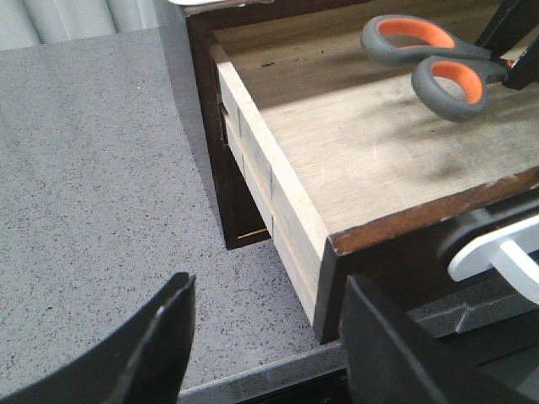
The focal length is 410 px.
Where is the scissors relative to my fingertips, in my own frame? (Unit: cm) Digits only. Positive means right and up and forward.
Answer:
(12.2, 5.1, 15.5)
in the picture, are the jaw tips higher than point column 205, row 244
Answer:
no
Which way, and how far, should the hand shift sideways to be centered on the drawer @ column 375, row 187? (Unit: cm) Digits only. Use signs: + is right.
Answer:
6.8
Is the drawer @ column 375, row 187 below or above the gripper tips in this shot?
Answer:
above
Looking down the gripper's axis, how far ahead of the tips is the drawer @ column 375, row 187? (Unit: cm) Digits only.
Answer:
14.3
